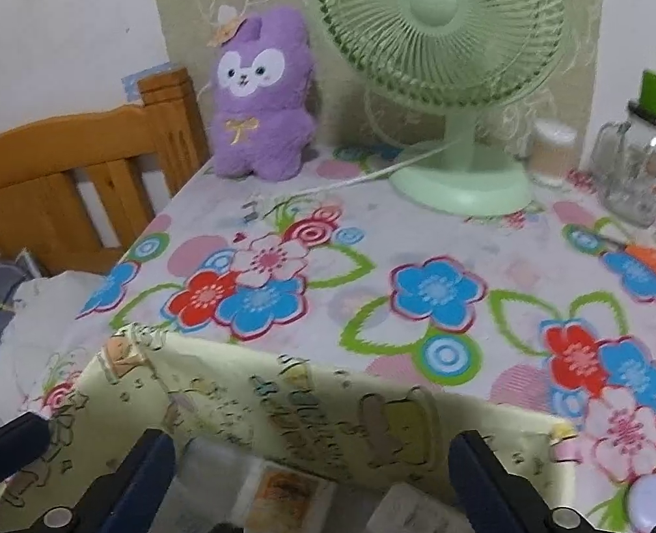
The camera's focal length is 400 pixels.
<question>Tell me how far into the scene the point at column 202, row 494 sits, measured from the camera. Answer in inches.</question>
<answer>Somewhere near 7.2 inches.</answer>
<question>Distance of the point at column 380, row 373 from the lens, in inches?</question>
<answer>The depth is 10.0 inches.</answer>
<question>How far is the point at column 300, row 333 located from the point at column 202, row 494, in inches?</question>
<answer>approx 5.4 inches</answer>
<question>Measure the point at column 608, row 312 to the point at column 279, row 258, straight line. Answer in inches.</question>
<answer>Straight line: 11.7 inches.</answer>
<question>Which of the point at column 279, row 258 and the point at column 300, row 333 is at the front, depth-wise?</question>
<answer>Should be the point at column 300, row 333.</answer>
<question>Camera-to-point at column 230, row 451 range, in inches?</question>
<answer>Its depth is about 7.8 inches.</answer>
